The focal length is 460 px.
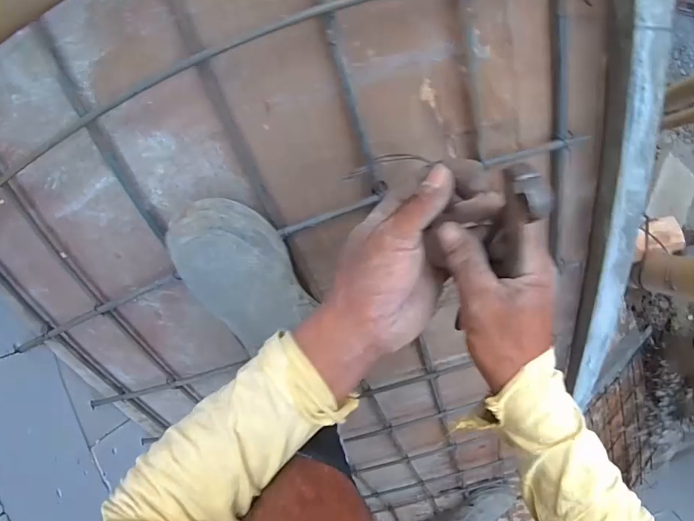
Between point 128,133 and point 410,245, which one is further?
point 128,133

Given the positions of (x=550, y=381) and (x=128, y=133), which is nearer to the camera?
(x=550, y=381)

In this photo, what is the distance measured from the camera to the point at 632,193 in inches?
15.39

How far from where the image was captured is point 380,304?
28.1 cm

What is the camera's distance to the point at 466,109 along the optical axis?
1.275 ft

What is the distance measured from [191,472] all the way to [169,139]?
272 mm

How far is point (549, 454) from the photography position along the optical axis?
263 mm

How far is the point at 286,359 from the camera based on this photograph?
28.4 centimetres

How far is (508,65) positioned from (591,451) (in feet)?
1.074

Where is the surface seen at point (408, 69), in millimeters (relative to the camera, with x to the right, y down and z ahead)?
(46, -162, 360)

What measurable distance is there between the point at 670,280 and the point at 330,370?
55.4 centimetres

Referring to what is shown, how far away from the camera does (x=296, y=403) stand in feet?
0.914

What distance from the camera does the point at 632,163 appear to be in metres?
0.369

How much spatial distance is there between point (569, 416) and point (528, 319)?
77mm

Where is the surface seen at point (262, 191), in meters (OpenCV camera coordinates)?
(-0.079, -0.064, 0.413)

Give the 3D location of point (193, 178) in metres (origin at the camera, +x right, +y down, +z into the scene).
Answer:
(-0.146, -0.078, 0.407)

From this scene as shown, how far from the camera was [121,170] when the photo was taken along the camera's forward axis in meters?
0.387

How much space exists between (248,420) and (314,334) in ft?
0.235

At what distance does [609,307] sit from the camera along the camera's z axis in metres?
0.526

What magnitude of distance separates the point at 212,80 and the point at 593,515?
433mm
